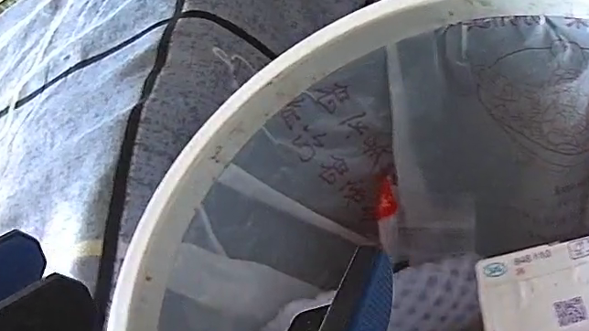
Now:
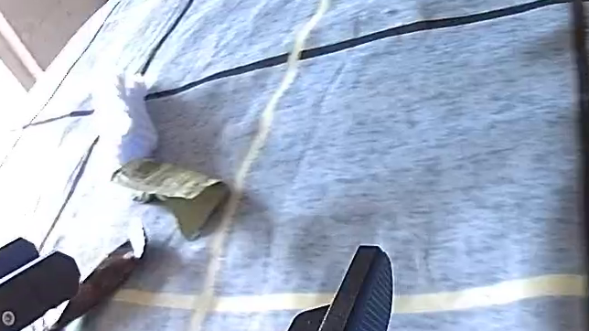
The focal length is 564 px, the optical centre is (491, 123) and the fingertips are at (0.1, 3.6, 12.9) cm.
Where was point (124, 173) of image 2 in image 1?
out of view
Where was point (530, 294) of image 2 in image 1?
[73, 258]
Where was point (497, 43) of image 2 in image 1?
[110, 70]
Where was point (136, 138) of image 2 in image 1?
out of view
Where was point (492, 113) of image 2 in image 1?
[90, 127]
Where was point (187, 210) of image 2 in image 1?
out of view
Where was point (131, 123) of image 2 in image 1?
out of view
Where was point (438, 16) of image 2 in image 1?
[90, 55]
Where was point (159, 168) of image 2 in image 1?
out of view
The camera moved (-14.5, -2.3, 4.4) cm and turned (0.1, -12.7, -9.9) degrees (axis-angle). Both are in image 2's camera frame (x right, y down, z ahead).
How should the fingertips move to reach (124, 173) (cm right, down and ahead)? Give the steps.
Same point in image 1: out of view, so can't triangulate
Depth by eye ≈ 25.3 cm
Right of the camera ≈ -19.5 cm
Down from the camera ≈ 2.7 cm
Offset = (right, down, depth) - fingertips = (-19.5, 2.7, 25.3) - (0.1, 3.6, 12.9) = (-19.6, -0.9, 12.4) cm
Between the fingers? no
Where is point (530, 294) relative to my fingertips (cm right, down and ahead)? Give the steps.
Same point in image 1: (73, 258)
Lens distortion: too large to triangulate
Depth by eye ≈ 16.7 cm
Right of the camera ≈ 1.2 cm
Down from the camera ≈ 5.3 cm
Offset = (right, down, depth) - fingertips = (1.2, 5.3, 16.7) - (0.1, 3.6, 12.9) = (1.1, 1.7, 3.8) cm
Between the fingers? no
